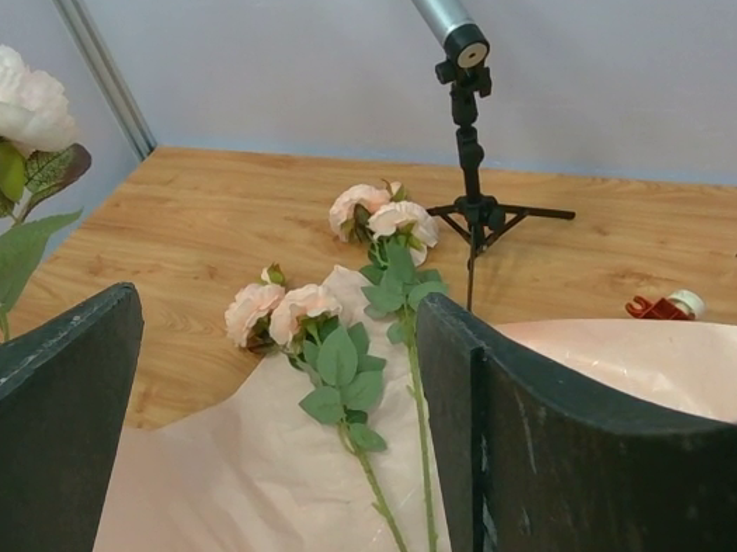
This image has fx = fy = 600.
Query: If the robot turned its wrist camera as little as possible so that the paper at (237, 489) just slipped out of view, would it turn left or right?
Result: right
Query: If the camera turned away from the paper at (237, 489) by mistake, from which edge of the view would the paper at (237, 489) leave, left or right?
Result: left
